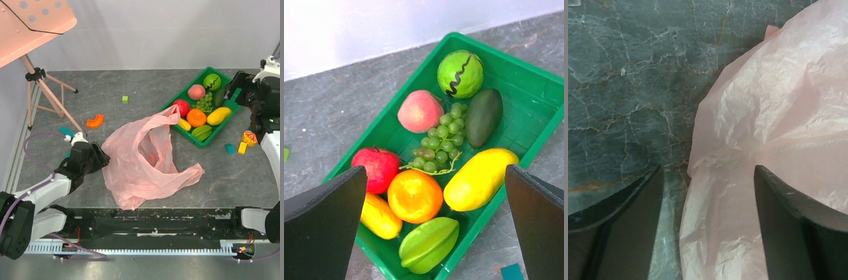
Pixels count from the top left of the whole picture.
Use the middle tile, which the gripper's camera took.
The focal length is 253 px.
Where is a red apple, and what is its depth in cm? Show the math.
Location: (377, 168)
Edges: (355, 155), (392, 179)
Size in the image = √((392 - 355)² + (179 - 155)²) = 44 px
True size ≈ 7.1 cm
Depth = focal length · true size / size in the image = 253 · 7.1 / 44 = 40.8 cm
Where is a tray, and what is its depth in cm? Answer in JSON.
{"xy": [536, 99], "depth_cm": 42.2}
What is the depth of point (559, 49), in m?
0.449
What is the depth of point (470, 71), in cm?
39.4
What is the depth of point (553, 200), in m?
0.089
